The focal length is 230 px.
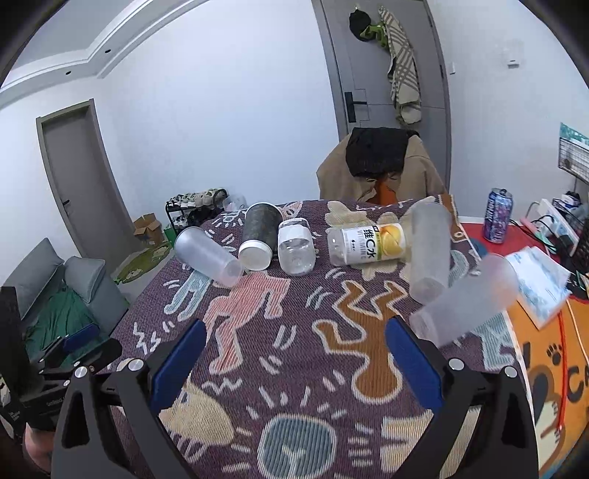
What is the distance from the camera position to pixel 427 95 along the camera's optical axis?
1.12m

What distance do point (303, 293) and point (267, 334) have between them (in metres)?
0.09

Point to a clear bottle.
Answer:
(296, 247)

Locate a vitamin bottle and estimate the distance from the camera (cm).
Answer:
(368,245), 35.2 cm

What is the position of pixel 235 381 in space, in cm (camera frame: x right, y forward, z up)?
(-7.4, 24.4, -16.2)

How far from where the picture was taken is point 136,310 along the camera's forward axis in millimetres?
347

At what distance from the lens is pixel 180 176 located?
1953mm

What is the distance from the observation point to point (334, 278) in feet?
1.23

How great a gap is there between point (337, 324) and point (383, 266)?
0.476 ft

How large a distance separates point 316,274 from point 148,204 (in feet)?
8.61

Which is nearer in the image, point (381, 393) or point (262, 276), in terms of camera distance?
point (381, 393)

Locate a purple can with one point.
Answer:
(497, 216)

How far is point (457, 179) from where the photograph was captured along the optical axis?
1.32m

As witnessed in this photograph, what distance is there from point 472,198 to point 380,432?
1572 millimetres

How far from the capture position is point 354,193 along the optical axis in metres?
1.00

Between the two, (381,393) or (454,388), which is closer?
(454,388)

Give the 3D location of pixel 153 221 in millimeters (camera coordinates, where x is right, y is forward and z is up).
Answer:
(-1706, 2344, 375)

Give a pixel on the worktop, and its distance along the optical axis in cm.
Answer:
(257, 369), 25.8 cm

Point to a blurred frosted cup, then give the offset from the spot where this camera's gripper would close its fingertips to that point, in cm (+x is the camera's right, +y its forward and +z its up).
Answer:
(465,300), offset (20.3, 7.9, -2.1)

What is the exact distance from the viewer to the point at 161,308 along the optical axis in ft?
1.21

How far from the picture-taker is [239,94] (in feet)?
4.66

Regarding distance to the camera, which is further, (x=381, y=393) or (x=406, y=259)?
(x=406, y=259)

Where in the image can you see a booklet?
(537, 287)
